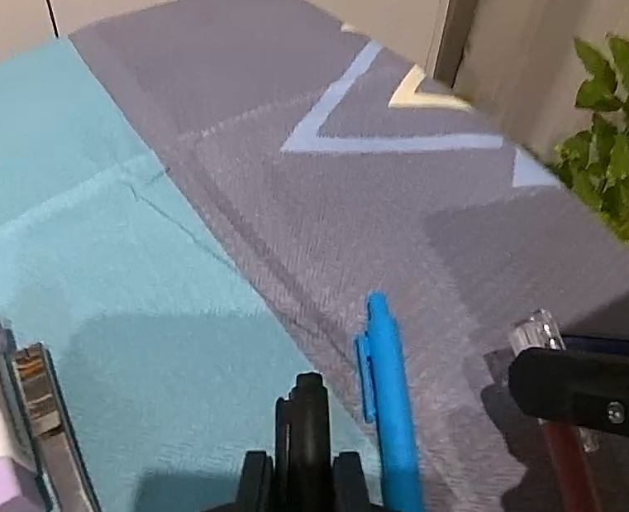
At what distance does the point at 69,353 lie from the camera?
152 millimetres

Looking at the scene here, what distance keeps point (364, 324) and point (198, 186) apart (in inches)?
3.53

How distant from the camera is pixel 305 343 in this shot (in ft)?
0.52

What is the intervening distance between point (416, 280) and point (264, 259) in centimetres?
5.5

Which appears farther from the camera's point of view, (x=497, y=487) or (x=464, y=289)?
(x=464, y=289)

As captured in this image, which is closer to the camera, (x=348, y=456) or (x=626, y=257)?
(x=348, y=456)

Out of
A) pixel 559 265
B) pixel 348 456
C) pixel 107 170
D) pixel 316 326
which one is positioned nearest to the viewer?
pixel 348 456

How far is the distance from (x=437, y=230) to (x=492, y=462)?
0.09 m

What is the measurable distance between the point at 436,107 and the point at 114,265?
0.17 meters

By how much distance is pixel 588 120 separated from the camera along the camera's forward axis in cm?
63.1

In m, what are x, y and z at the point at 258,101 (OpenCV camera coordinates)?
(-0.027, -0.078, 0.244)

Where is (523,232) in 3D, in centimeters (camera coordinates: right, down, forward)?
(8.6, -1.2, 19.8)

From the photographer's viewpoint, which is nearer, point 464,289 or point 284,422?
point 284,422

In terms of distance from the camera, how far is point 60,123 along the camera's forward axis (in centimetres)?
23.4

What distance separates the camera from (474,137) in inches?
9.30

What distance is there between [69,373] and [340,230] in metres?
0.11

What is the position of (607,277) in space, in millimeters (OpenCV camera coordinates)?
(122, 5, 187)

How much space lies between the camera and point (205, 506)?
0.409 feet

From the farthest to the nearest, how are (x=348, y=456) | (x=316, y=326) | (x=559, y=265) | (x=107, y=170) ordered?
(x=107, y=170) > (x=559, y=265) > (x=316, y=326) > (x=348, y=456)

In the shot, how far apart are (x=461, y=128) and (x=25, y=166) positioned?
211 millimetres

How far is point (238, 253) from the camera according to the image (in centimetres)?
18.2

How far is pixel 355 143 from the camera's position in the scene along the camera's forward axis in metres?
0.23

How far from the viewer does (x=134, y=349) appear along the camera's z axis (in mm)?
155
